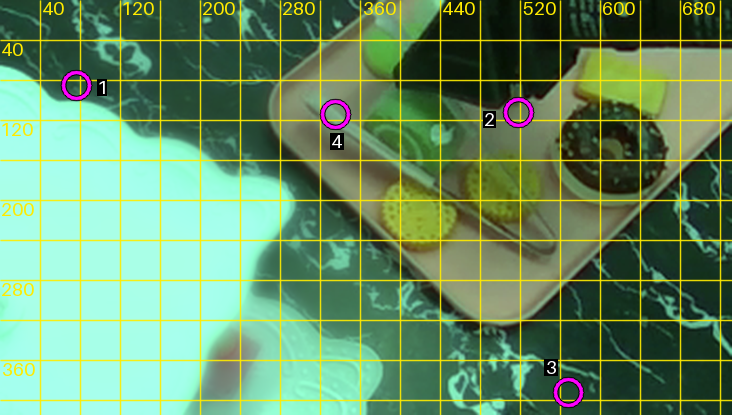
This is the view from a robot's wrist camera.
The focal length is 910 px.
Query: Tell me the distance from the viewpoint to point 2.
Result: 63.1cm.
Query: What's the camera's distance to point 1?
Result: 60.0cm.
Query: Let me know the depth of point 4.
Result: 59.6cm.
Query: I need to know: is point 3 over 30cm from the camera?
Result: Yes.
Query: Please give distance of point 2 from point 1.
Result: 29.4cm.
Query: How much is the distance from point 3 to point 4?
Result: 22.4cm.
